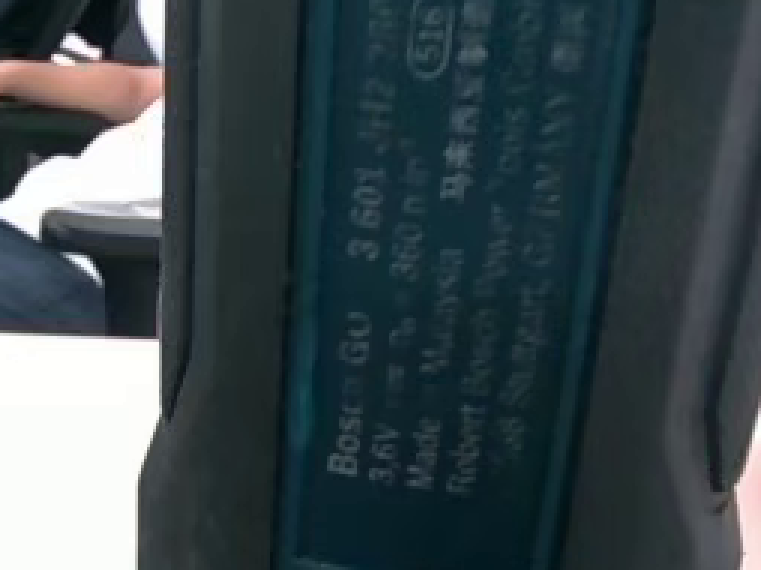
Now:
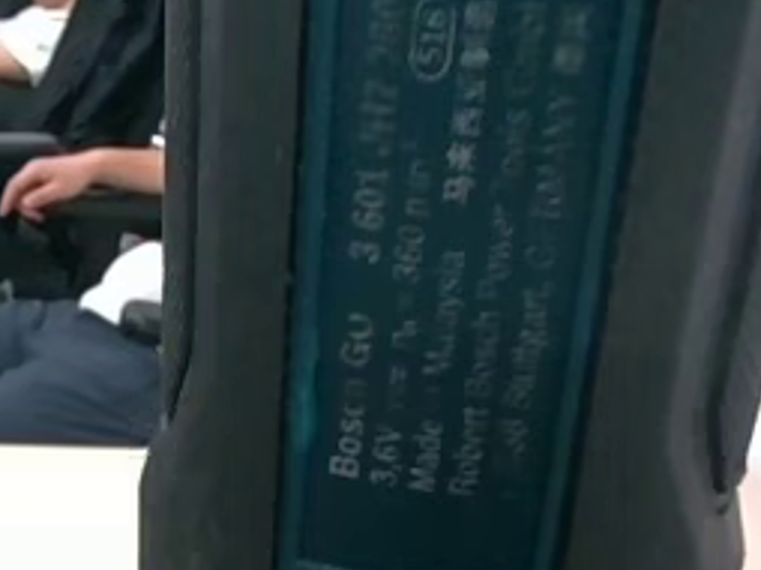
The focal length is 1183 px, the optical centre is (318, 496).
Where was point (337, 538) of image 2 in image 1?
on the gripper
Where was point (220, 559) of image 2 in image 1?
on the gripper
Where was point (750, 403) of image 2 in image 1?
on the gripper
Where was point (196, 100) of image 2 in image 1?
on the gripper
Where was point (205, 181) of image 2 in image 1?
on the gripper
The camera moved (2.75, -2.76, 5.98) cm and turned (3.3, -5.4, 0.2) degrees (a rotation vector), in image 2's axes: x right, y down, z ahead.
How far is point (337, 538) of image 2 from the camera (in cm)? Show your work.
Same point in image 1: it moves with the camera, so can't triangulate
Depth by eye ≈ 6.1 cm
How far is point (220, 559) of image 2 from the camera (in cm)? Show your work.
Same point in image 1: it moves with the camera, so can't triangulate
Depth by eye ≈ 6.5 cm
